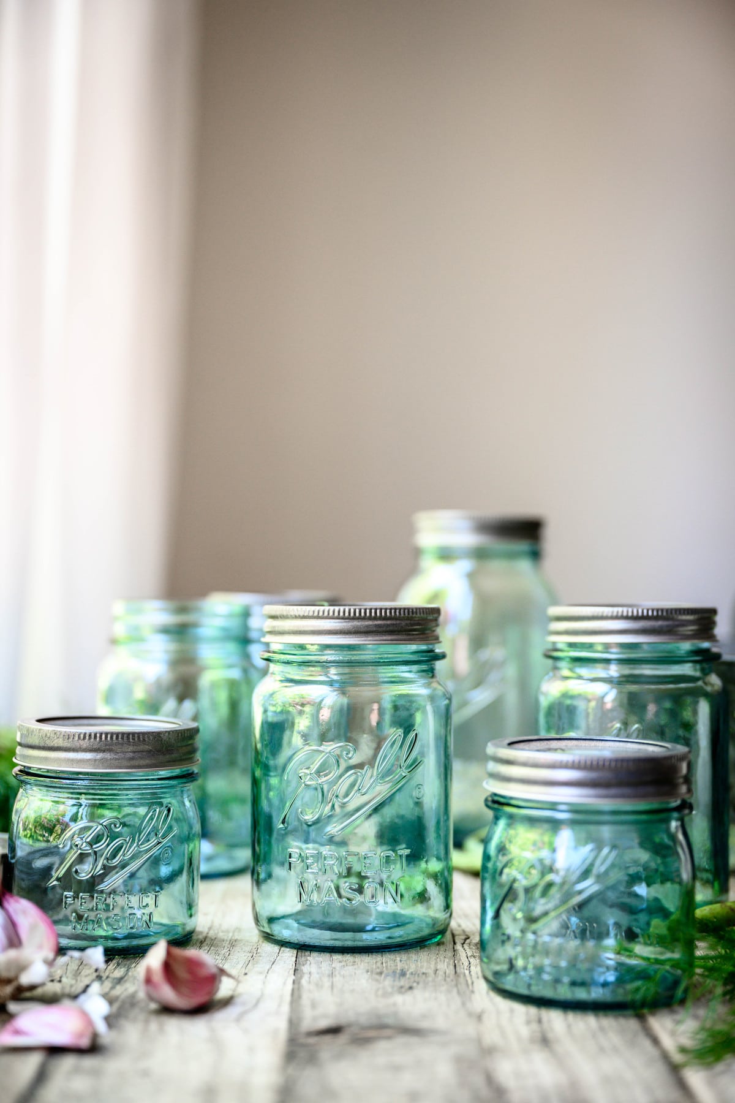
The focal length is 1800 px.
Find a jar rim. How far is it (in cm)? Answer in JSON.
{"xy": [106, 742], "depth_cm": 69.7}
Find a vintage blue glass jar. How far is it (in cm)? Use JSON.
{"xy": [351, 780], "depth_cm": 71.6}
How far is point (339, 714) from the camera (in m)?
0.721
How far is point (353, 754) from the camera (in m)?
0.718
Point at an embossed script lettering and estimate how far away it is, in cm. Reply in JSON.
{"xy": [347, 780], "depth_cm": 71.6}
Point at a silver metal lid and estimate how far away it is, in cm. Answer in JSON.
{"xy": [587, 769], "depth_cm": 64.2}
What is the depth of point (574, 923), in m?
0.643
